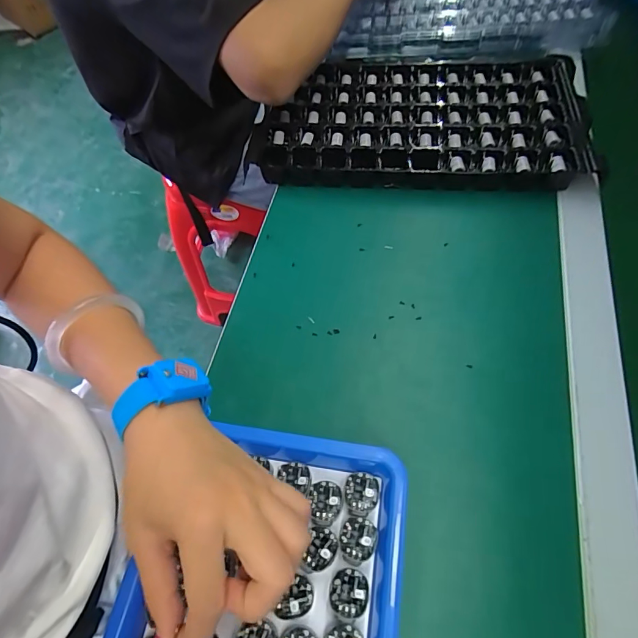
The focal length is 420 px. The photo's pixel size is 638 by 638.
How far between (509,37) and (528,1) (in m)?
0.070

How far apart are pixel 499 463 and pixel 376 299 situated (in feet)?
0.551

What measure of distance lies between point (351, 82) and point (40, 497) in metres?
0.522

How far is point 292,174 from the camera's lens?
0.456 meters

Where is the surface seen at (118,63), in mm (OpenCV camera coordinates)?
(-268, -343, 561)

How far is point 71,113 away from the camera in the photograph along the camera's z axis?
1.599m

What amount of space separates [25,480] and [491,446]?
0.298 meters

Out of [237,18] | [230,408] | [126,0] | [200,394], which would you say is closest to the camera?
[200,394]

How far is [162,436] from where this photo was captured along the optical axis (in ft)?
0.769

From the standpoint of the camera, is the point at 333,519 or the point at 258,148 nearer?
the point at 333,519

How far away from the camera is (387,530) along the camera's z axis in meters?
0.292

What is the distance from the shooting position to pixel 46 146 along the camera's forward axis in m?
1.565

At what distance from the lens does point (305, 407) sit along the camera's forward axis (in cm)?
34.4

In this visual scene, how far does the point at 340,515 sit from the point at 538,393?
0.183 metres

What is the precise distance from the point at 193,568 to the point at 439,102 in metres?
0.509

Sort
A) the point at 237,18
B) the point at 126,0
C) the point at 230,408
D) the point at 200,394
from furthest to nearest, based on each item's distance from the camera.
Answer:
the point at 126,0 → the point at 237,18 → the point at 230,408 → the point at 200,394

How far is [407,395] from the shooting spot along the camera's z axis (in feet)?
1.130

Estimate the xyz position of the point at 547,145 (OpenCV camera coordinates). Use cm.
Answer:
(23.7, -17.9, 43.3)

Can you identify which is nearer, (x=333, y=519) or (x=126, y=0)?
(x=333, y=519)

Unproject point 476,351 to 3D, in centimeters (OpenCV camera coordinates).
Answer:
(13.6, 2.8, 35.9)

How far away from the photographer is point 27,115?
65.78 inches

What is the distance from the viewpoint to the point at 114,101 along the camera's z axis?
635mm
